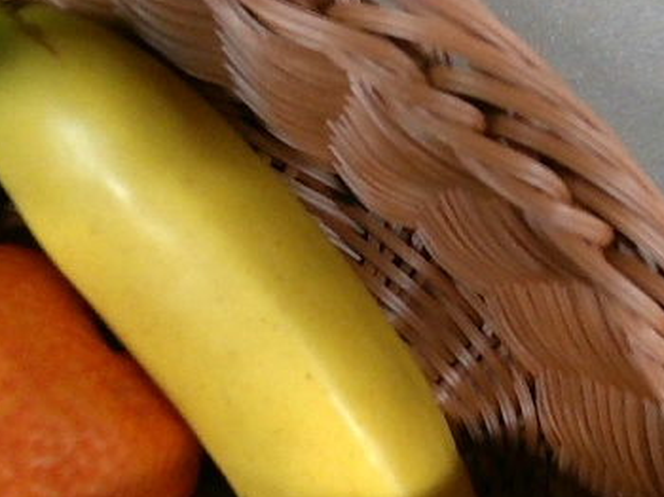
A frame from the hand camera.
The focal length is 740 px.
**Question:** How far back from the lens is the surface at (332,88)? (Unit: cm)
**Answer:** About 10.8 centimetres.

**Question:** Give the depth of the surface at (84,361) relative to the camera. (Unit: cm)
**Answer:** About 12.5 centimetres.

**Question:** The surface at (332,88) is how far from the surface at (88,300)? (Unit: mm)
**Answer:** About 58 millimetres.

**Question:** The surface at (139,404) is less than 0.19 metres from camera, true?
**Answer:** Yep.

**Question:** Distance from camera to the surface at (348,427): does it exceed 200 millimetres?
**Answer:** Nope.

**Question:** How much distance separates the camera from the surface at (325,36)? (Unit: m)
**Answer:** About 0.091 metres.

